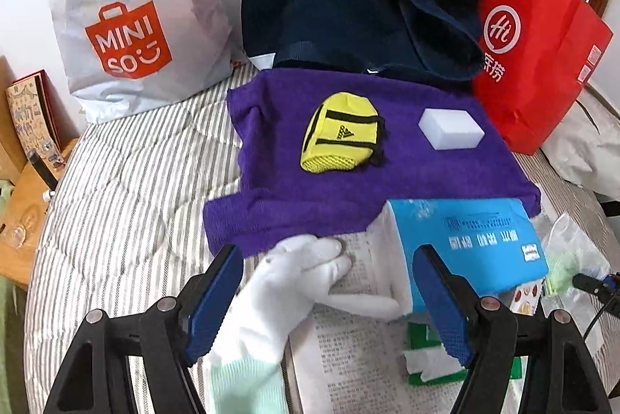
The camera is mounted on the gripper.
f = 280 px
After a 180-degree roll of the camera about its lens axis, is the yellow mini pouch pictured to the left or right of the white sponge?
right
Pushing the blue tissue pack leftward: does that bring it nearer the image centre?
yes
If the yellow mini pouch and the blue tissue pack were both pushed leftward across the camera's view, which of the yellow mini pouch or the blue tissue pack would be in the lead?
the yellow mini pouch
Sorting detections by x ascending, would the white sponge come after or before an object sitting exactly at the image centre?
after
